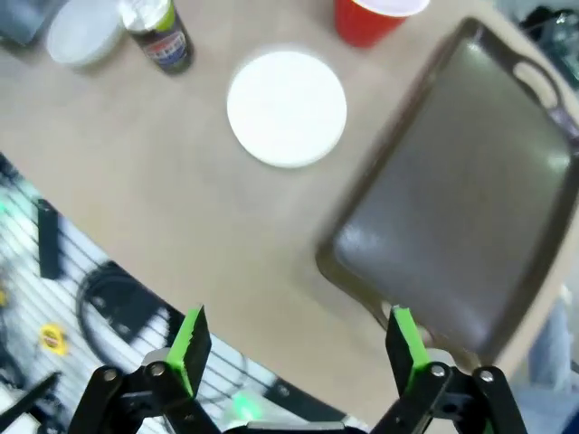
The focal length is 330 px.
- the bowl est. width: 117 millimetres
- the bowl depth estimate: 304 millimetres
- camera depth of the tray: 358 millimetres
